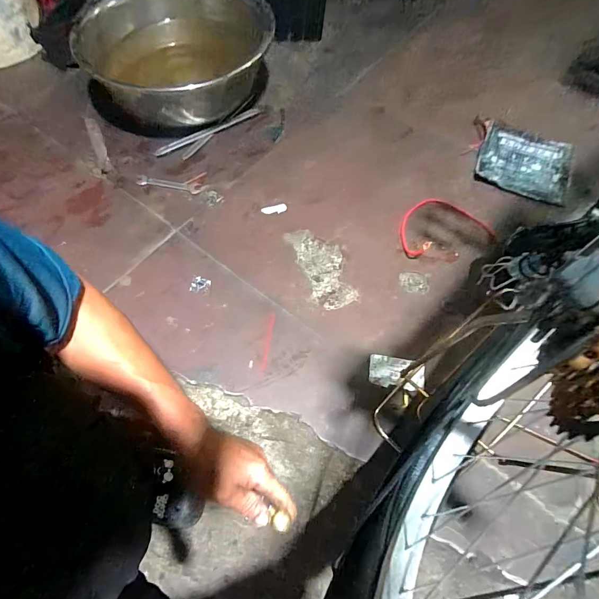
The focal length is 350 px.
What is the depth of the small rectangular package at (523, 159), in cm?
74.9
